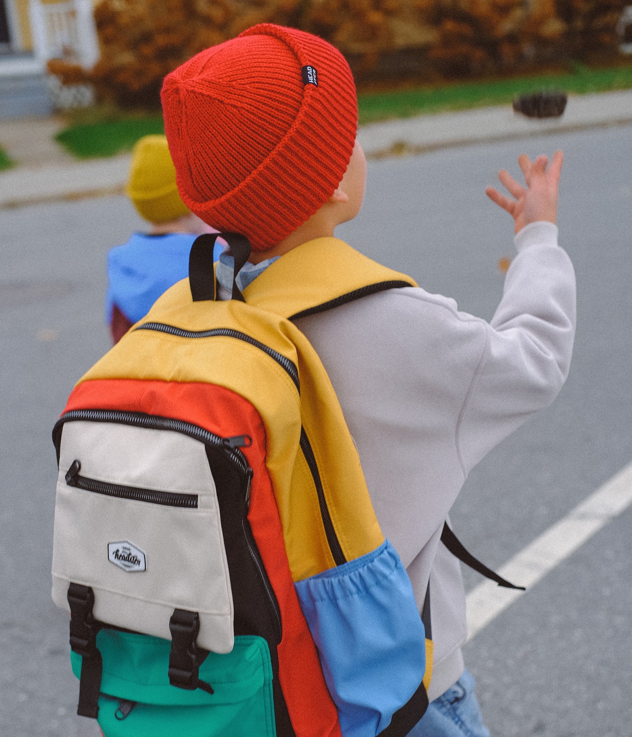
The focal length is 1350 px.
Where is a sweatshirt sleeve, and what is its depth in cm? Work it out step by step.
Position in the image: (520, 345)
Opposite edges: (467, 472), (556, 228)
Apparent size = √((556 - 467)² + (472 - 228)²) = 260 px
True size ≈ 26.7 cm
Distance from the camera = focal length · true size / apparent size = 1350 · 26.7 / 260 = 138.6 cm
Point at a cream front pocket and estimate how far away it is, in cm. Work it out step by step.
Position in the image: (141, 528)
Opposite edges: (87, 422), (205, 648)
Apparent size = √((205 - 87)² + (648 - 422)²) = 255 px
True size ≈ 23.8 cm
Distance from the camera = focal length · true size / apparent size = 1350 · 23.8 / 255 = 126.0 cm
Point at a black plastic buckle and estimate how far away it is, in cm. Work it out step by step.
Position in the image: (85, 647)
Opposite edges: (79, 584), (92, 718)
Apparent size = √((92 - 79)² + (718 - 584)²) = 135 px
True size ≈ 13.3 cm
Distance from the camera = focal length · true size / apparent size = 1350 · 13.3 / 135 = 133.0 cm
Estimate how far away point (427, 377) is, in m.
1.308
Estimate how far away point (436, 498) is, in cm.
135.5
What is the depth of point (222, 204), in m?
1.335
